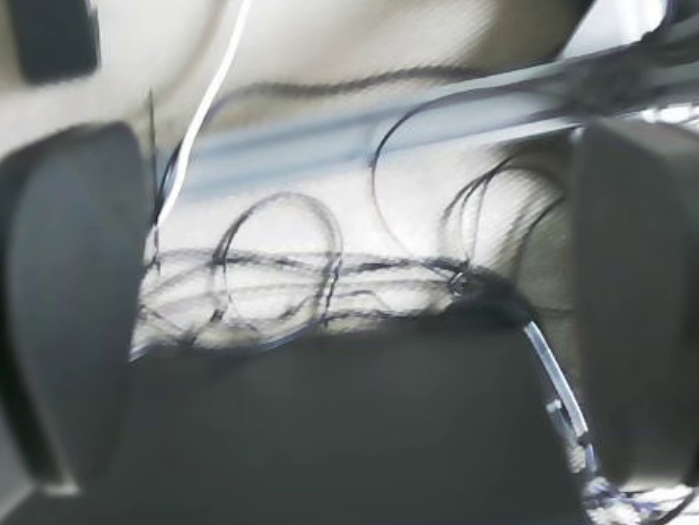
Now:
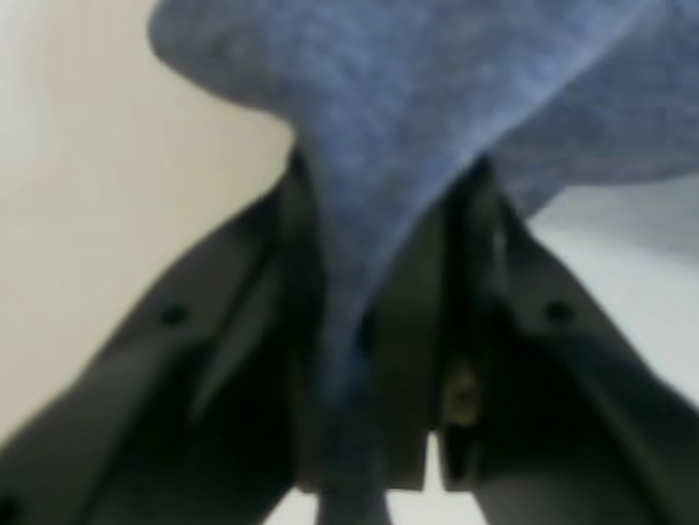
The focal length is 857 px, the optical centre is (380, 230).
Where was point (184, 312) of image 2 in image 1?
on the gripper
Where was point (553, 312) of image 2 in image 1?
on the gripper
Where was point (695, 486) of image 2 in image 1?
on the gripper
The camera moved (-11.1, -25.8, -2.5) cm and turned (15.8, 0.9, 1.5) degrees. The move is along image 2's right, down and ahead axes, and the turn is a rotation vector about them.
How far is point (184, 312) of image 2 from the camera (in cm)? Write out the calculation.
Same point in image 1: it moves with the camera, so can't triangulate
Depth by eye: about 8.9 cm
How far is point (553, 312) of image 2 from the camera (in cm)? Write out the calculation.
Same point in image 1: it moves with the camera, so can't triangulate
Depth by eye: about 8.8 cm
